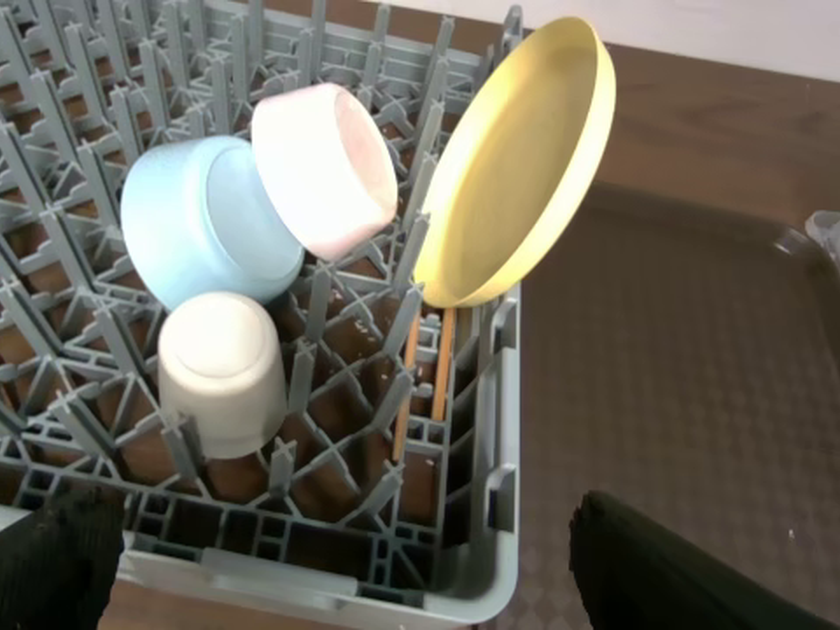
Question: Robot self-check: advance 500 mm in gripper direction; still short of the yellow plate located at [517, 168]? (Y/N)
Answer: N

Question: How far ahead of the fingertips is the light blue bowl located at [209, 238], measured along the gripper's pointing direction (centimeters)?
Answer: 21.8 cm

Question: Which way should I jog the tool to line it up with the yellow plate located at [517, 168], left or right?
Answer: right

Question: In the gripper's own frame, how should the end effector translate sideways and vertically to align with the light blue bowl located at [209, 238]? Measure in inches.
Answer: left by 2.8 in; down by 0.9 in

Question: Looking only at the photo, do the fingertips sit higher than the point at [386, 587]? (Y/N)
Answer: Y

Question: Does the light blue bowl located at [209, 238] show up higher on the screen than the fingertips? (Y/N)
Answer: Y

